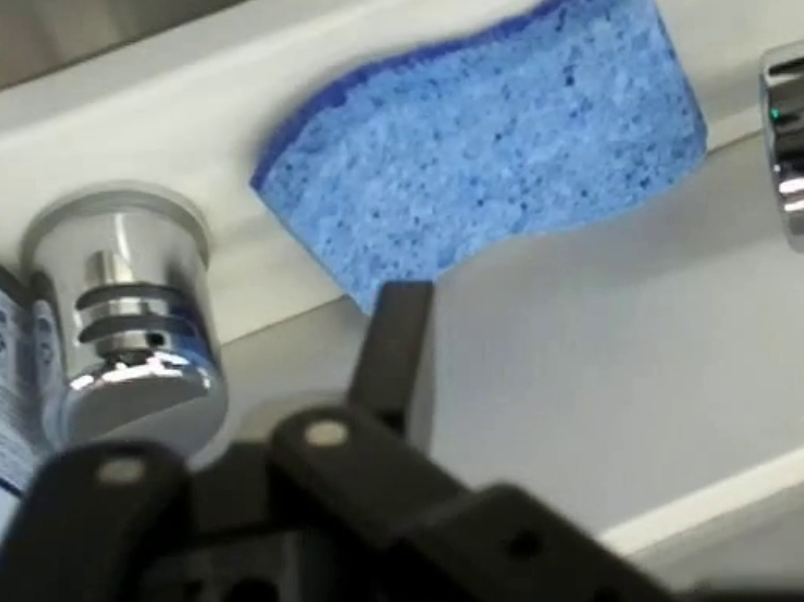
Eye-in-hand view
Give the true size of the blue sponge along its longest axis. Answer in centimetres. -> 10.7 cm.
